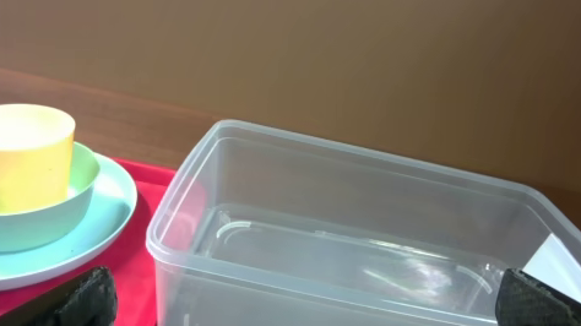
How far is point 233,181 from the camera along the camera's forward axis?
0.382 meters

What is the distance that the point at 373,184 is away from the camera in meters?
0.374

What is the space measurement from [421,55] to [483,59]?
8.9 centimetres

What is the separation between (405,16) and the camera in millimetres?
527

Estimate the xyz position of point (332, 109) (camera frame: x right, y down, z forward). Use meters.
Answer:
(0.065, -0.082, 0.601)

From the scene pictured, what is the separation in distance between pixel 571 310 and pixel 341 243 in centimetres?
33.4

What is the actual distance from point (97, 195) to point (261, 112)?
0.292 meters

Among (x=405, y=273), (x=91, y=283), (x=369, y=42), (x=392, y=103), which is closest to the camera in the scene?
(x=91, y=283)

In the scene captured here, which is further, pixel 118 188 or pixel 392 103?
pixel 392 103

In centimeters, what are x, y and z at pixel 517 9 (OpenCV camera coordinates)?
(30.7, -20.8, 51.0)

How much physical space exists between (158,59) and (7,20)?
0.219m

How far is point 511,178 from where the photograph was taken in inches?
25.03

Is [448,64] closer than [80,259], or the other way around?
[80,259]

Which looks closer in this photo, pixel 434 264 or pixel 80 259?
pixel 80 259

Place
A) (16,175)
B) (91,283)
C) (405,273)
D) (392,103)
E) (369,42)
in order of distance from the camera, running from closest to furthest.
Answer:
(91,283) → (16,175) → (405,273) → (369,42) → (392,103)

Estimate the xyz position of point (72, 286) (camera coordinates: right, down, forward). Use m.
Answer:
(-0.044, 0.025, 0.083)

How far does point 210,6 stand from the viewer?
0.540 metres

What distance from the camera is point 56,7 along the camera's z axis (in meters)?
0.557

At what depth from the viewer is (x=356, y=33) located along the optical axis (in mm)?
543

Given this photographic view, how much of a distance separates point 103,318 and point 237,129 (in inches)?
10.52

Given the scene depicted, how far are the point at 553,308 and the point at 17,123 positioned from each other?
36.3 cm

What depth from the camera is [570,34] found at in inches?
20.49

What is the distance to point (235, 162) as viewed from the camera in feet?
1.218
